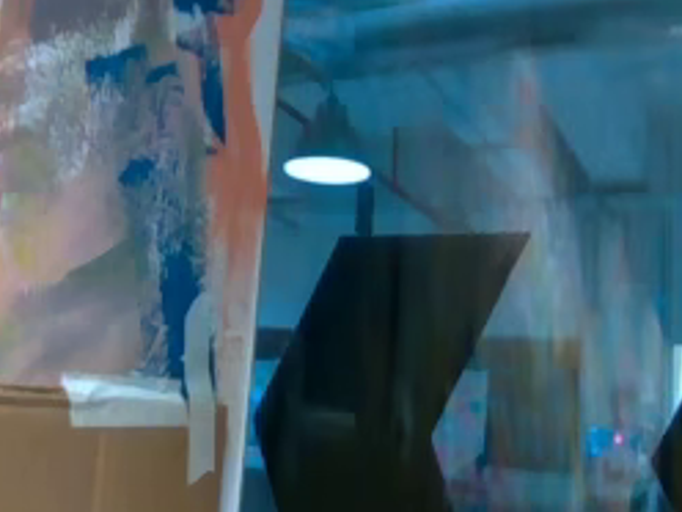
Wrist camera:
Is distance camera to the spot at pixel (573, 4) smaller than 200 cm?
yes
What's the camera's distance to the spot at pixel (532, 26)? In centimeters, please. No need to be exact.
98
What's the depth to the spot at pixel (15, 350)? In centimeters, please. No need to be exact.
69
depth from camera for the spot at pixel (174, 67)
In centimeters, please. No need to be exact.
90
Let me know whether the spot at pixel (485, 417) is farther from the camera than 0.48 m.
yes
